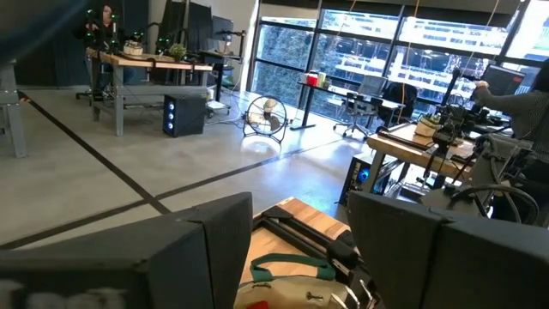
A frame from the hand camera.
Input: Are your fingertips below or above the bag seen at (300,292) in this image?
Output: Above
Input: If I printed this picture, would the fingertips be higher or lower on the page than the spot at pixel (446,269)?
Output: Higher
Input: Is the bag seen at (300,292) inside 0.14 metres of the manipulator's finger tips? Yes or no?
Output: No
